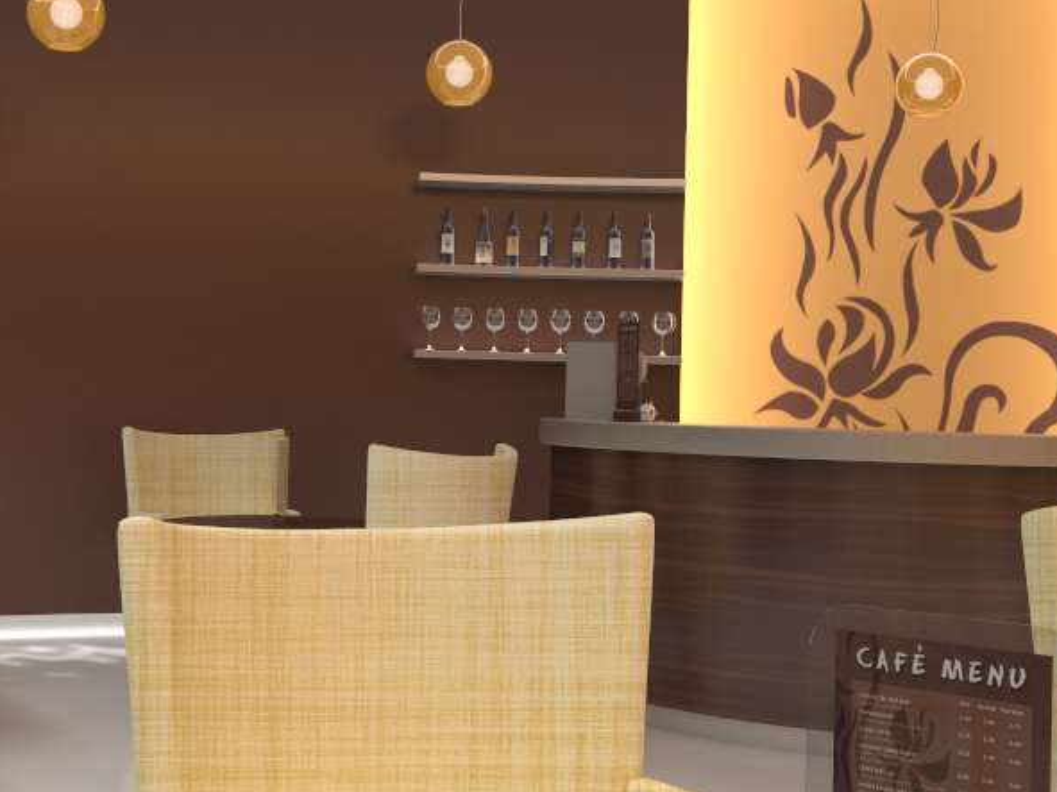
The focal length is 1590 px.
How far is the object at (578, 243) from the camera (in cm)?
790.6
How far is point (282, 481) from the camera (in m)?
6.035
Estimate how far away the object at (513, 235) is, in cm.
791.5
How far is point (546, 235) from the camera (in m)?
7.877
